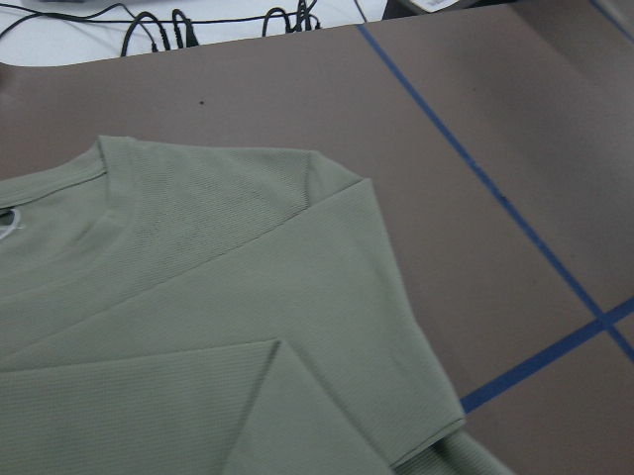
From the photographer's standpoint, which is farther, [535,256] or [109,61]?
[109,61]

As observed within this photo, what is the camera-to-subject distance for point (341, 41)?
0.453 meters

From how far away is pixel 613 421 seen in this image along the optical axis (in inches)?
12.04

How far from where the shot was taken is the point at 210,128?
38.3 cm

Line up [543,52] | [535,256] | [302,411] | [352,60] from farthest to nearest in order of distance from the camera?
[543,52]
[352,60]
[535,256]
[302,411]

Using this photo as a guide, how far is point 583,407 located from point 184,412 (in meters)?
0.261

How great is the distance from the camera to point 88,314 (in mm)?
300

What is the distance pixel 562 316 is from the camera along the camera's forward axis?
33.8 centimetres

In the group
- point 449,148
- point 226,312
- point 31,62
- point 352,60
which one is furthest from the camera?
point 31,62

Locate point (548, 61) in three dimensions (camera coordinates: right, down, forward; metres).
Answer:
(0.238, -0.184, 0.473)

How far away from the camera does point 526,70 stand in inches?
18.23

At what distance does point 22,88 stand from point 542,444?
1.543 ft

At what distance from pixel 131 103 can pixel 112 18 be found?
0.904 ft

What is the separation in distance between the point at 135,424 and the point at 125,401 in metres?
0.015

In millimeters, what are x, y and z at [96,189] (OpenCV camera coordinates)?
(-165, -38, 344)

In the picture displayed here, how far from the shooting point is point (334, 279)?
0.331 metres

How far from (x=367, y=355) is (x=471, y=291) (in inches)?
3.72

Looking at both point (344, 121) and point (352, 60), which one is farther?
point (352, 60)

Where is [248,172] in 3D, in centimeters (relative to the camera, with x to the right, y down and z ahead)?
(-5.5, -5.4, 36.6)

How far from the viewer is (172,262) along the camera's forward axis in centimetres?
32.4

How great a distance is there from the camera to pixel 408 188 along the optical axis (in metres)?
0.376

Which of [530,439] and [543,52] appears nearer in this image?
[530,439]

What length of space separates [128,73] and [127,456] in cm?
30.8
